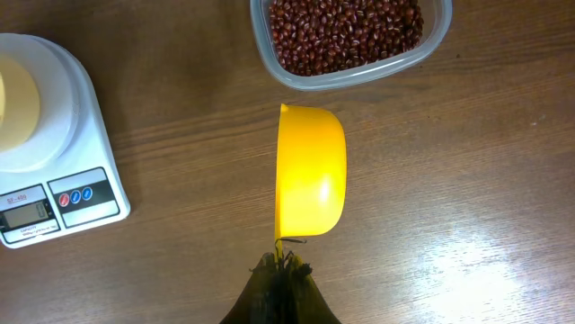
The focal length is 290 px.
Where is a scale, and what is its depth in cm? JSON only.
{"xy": [63, 194], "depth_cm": 31.9}
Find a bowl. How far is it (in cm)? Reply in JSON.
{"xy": [298, 82], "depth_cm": 24.6}
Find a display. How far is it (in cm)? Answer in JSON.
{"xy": [24, 215], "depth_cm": 32.4}
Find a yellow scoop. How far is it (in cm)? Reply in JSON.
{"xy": [318, 206], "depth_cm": 9.7}
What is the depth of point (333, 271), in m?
0.322
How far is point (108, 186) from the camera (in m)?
0.316
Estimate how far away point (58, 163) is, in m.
0.314
